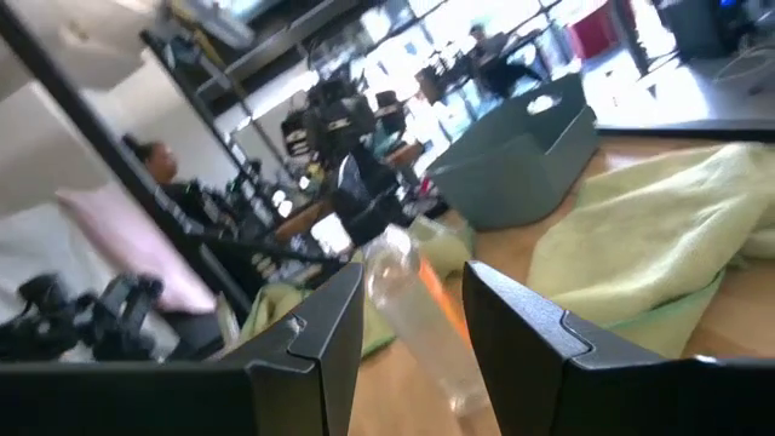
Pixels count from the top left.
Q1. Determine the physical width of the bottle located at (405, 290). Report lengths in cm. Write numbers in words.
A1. five centimetres

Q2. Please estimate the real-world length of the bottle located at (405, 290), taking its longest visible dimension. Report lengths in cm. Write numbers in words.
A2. sixteen centimetres

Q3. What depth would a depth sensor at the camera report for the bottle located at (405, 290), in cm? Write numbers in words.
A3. twenty-eight centimetres

